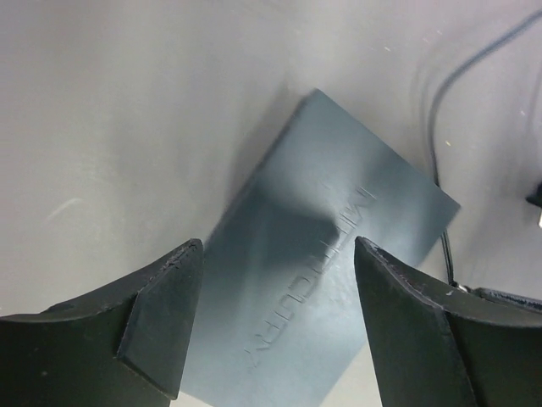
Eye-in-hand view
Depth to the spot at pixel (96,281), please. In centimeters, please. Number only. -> 16.9
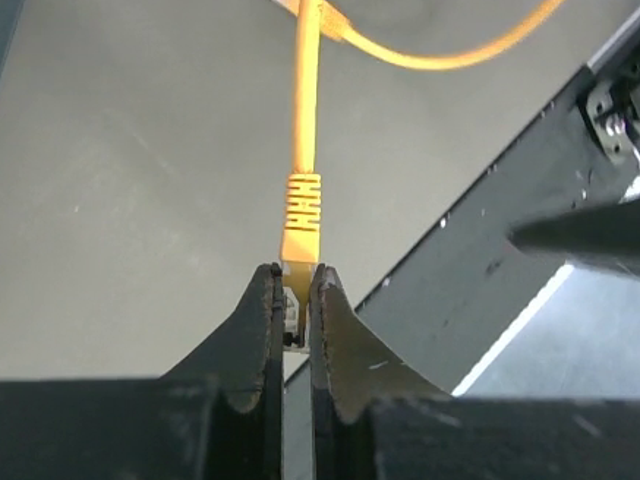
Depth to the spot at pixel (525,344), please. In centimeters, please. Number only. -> 45.6
